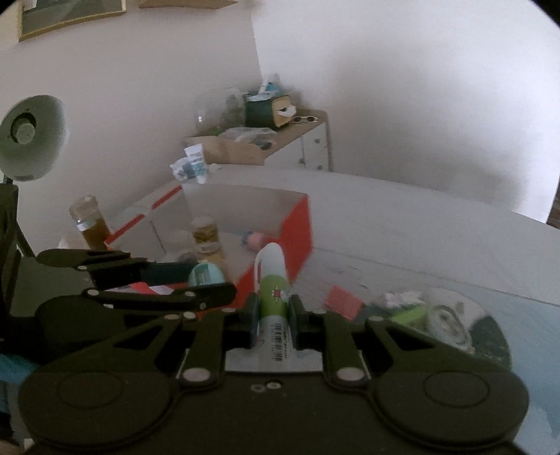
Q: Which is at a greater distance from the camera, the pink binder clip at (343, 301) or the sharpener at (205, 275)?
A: the pink binder clip
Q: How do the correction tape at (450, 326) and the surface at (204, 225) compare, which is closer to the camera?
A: the correction tape at (450, 326)
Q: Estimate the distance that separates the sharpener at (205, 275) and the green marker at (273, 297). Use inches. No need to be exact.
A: 3 in
